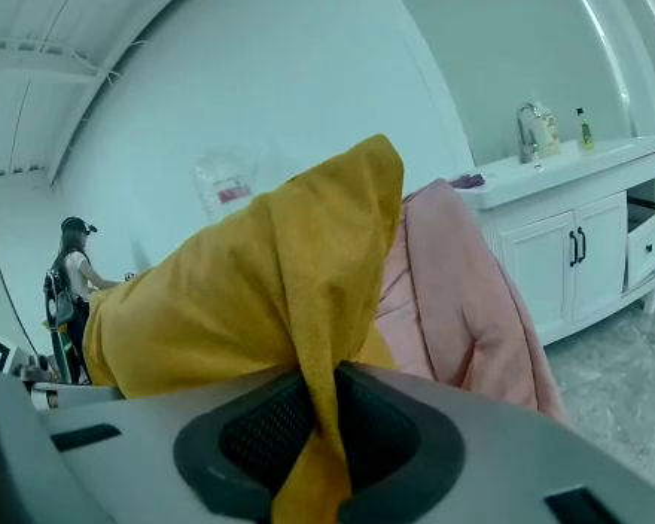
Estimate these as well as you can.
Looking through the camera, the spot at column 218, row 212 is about 946 mm away.
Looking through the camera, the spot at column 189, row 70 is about 1046 mm away.
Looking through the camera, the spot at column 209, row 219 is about 986 mm away.
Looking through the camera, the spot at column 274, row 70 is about 960 mm away.
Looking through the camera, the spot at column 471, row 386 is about 277 mm away.
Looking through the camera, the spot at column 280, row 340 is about 106 mm away.
